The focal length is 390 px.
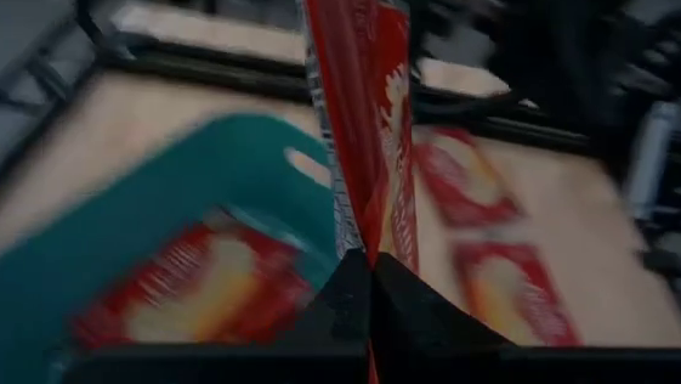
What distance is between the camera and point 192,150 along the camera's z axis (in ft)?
1.032

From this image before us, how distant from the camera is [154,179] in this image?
29.6 cm

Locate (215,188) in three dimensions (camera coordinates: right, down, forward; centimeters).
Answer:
(-11.4, -0.3, 35.7)

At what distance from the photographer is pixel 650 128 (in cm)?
51.1

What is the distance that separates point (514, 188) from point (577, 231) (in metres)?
0.087

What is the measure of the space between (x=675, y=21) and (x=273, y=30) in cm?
51.9

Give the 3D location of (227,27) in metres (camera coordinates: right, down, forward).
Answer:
(-0.177, -0.258, 0.619)

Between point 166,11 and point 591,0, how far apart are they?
60.0 cm

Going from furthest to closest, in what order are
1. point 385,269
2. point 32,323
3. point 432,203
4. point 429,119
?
point 429,119 > point 432,203 > point 32,323 > point 385,269

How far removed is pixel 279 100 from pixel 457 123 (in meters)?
0.244

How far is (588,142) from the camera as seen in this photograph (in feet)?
1.846

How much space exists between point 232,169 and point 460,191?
260 millimetres

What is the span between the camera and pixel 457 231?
432 millimetres

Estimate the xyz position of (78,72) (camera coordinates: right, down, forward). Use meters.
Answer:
(-0.324, -0.148, 0.482)

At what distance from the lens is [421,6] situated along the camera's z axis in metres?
0.250

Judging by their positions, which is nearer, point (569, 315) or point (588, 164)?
point (569, 315)

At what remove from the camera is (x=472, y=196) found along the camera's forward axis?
45.8 cm

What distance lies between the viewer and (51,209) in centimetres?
37.5

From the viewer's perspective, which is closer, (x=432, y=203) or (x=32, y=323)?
(x=32, y=323)

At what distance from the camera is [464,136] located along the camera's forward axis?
1.717ft

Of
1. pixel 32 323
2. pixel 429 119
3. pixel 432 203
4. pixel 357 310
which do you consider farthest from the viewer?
pixel 429 119

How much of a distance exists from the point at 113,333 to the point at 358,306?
29.7 cm

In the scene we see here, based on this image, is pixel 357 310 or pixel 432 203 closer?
pixel 357 310
